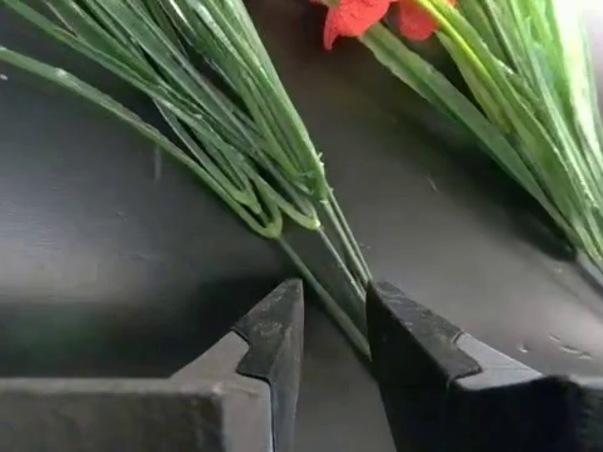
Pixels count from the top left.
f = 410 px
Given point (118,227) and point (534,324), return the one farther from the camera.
point (534,324)
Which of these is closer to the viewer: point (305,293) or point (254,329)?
point (254,329)
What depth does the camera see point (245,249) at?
~115 millimeters
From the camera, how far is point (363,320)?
~124 millimeters
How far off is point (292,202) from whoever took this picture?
~117 millimeters
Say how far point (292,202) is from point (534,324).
~99 millimeters
